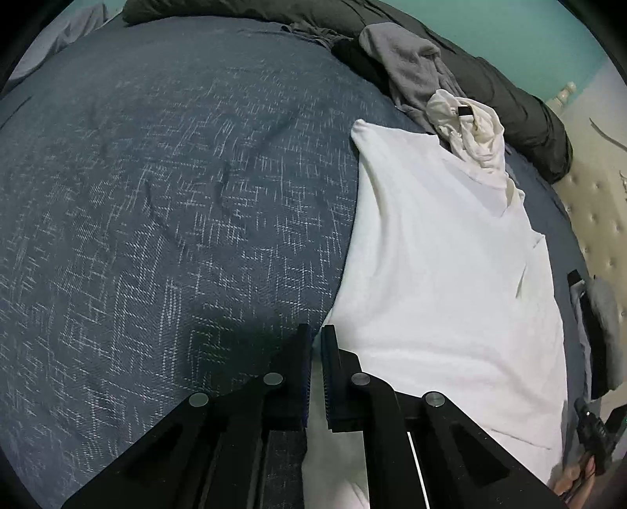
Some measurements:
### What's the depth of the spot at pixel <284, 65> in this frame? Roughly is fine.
Roughly 26 cm from the viewpoint.

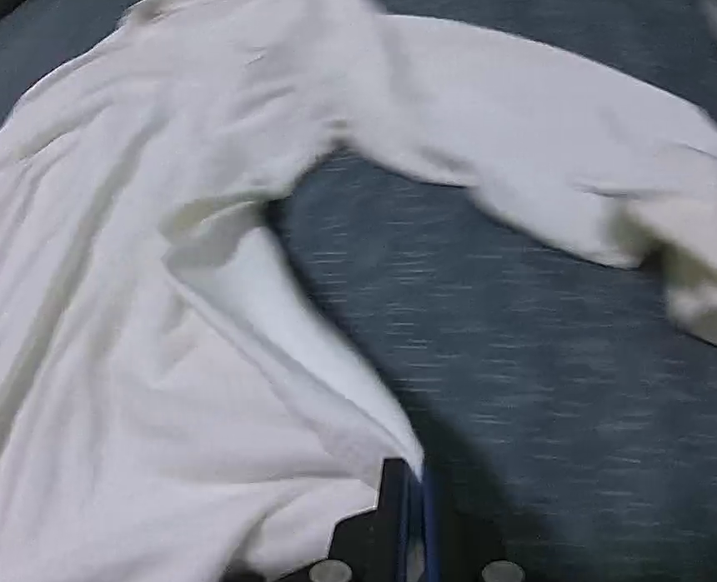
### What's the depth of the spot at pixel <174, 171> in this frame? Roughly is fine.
Roughly 34 cm from the viewpoint.

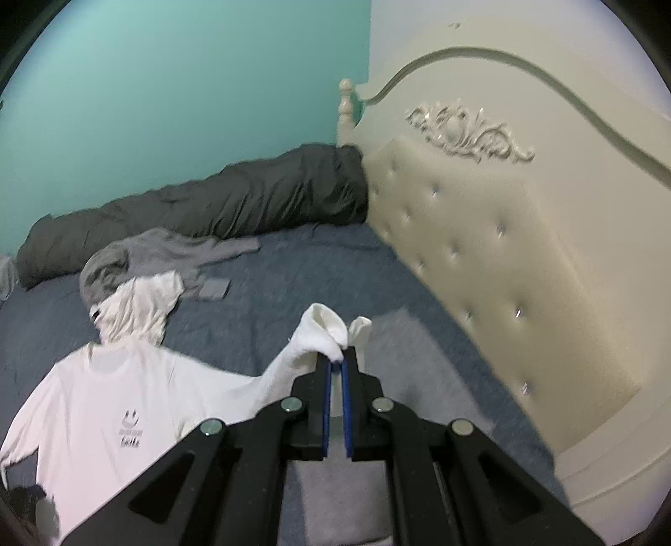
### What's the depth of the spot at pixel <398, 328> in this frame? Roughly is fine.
Roughly 36 cm from the viewpoint.

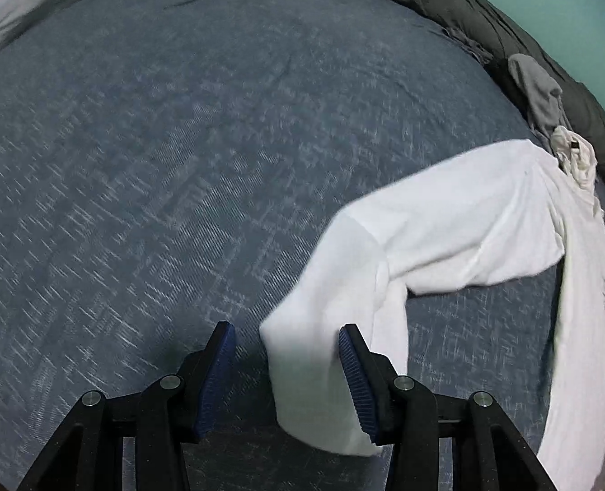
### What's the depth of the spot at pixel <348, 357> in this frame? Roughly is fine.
Roughly 10 cm from the viewpoint.

